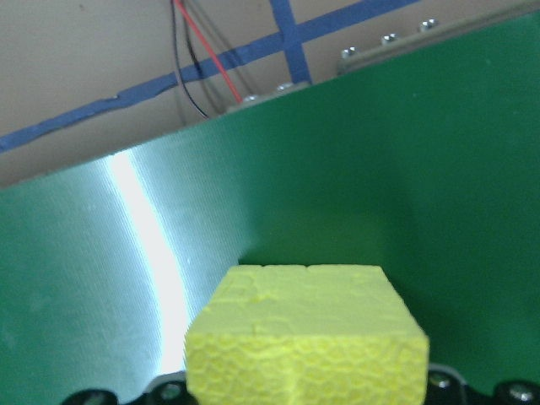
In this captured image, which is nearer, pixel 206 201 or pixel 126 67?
pixel 206 201

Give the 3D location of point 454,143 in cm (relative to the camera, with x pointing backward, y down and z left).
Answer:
(-13.4, -2.0, -6.2)

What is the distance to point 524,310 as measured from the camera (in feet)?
0.45

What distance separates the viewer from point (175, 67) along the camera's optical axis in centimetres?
22.1

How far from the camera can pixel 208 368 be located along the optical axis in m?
0.10

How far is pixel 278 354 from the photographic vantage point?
10.4cm

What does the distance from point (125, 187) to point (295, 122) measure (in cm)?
7.4

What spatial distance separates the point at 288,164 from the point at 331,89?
3.1 centimetres

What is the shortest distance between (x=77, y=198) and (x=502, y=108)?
166 mm

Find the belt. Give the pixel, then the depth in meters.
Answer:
(380,186), 0.141 meters

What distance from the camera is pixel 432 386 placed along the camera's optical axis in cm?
10.7

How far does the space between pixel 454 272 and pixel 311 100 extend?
0.263 ft

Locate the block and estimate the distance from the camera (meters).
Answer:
(305, 337), 0.102 meters

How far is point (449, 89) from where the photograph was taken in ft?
0.43

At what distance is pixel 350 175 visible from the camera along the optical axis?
0.466ft

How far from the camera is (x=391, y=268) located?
14.4cm

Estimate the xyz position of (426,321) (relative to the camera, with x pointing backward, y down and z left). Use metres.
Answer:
(-0.145, 0.044, -0.057)

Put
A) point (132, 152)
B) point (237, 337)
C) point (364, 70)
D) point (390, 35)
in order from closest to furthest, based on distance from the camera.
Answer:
point (237, 337) → point (364, 70) → point (132, 152) → point (390, 35)

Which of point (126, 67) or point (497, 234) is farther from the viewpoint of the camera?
point (126, 67)
